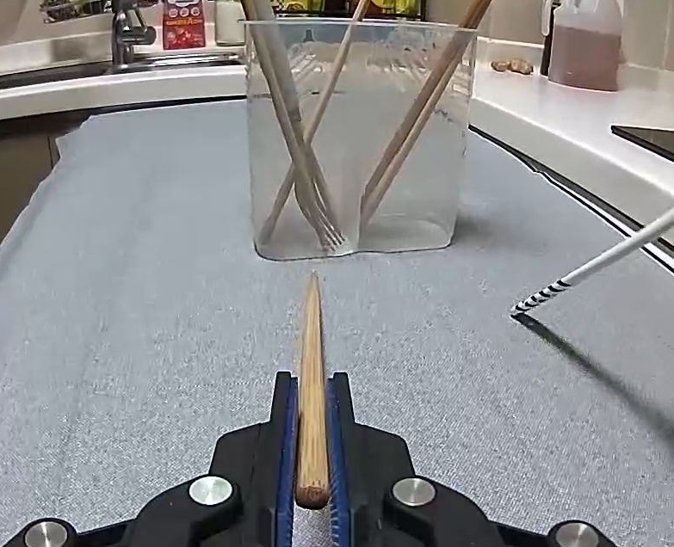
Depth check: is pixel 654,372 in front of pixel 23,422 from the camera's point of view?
No.
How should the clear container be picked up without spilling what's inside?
Keep it upright and grip it gently.
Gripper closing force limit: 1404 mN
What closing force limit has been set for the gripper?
1404 mN
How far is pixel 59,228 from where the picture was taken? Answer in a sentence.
The range from the camera to pixel 59,228 is 38.2 cm.
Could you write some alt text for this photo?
A black gripper holds a pointed wooden stick over a grey cloth, facing a clear container of utensils.
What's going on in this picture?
On a cloth-covered surface in a kitchen, a gripper is holding a tapered wooden stick in front of a see-through container with a fork and other long thin utensils in it.
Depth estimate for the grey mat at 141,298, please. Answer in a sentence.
The distance from the camera to the grey mat at 141,298 is 30.1 cm.
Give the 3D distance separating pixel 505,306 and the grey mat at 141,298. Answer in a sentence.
The estimated distance from the grey mat at 141,298 to pixel 505,306 is 21.8 cm.
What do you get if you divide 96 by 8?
Dividing 96 by 8 gives 12.
